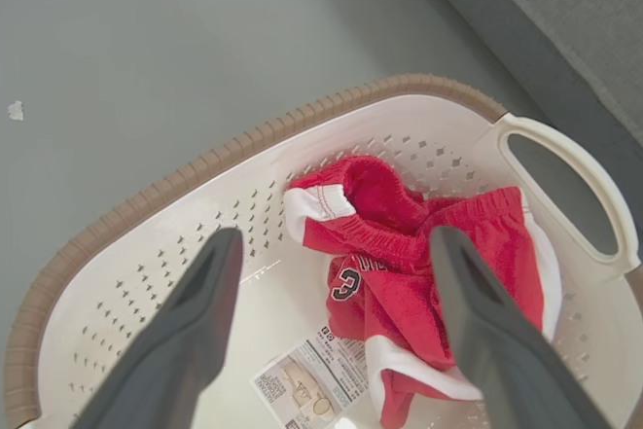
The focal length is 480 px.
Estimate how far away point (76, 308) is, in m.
0.230
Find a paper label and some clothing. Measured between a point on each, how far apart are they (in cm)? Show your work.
Paper label: at (311, 383), depth ≈ 34.6 cm
Clothing: at (359, 218), depth ≈ 29.1 cm
Offset across the image ≈ 13.1 cm
Depth offset = 34.6 - 29.1 = 5.5 cm
Total distance = sqrt(offset across the image^2 + depth offset^2) = sqrt(13.1^2 + 5.5^2) = 14.2 cm
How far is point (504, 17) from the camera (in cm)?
39.7
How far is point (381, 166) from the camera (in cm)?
29.0
